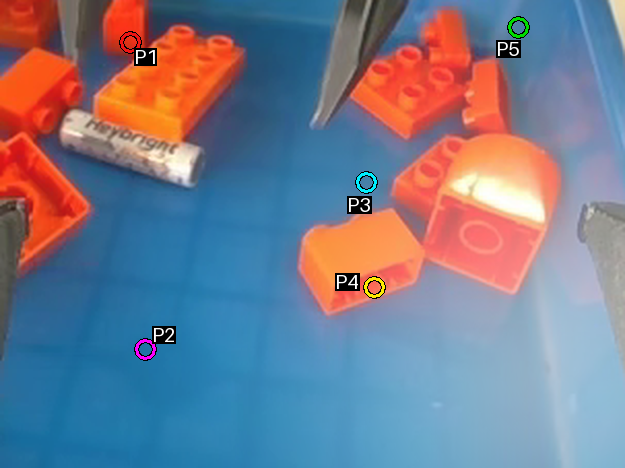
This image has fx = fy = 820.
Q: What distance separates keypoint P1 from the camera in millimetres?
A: 284
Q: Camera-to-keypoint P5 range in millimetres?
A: 295
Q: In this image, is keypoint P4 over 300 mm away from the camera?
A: No
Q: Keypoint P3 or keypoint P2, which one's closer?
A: keypoint P2
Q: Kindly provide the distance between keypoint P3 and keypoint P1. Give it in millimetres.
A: 100
